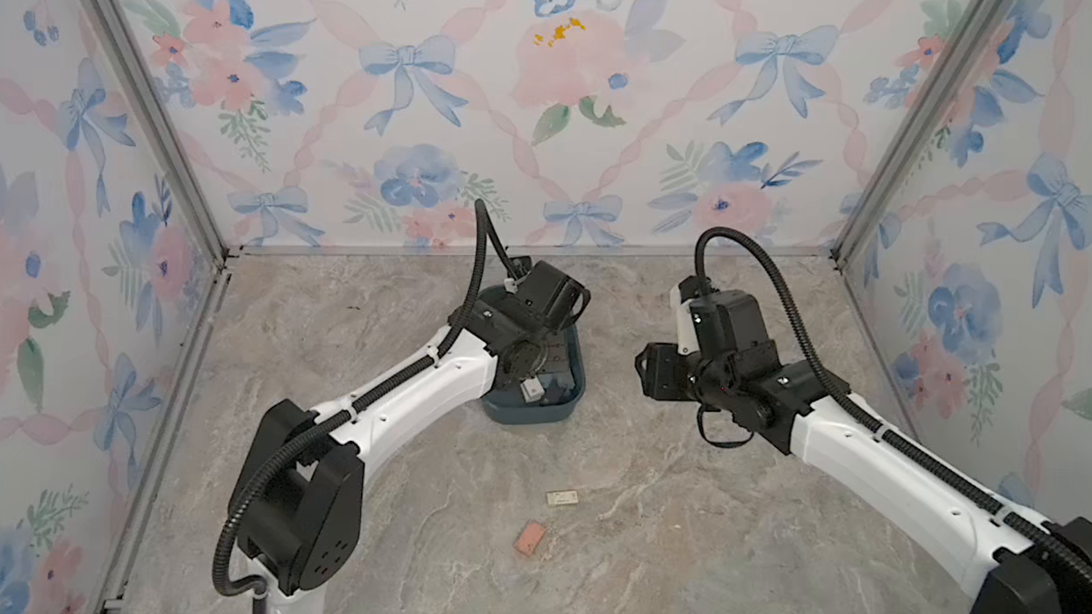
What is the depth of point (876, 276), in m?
1.177
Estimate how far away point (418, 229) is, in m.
1.228
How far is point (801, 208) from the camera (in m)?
1.193
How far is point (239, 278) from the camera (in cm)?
119.7
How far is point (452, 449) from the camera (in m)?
0.974
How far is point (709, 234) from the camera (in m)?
0.669
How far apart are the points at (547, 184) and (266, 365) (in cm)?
56.8
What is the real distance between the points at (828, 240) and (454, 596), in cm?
94.7
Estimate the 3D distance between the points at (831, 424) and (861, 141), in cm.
72.6
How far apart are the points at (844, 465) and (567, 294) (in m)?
0.302
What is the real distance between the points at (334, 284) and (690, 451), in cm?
66.6
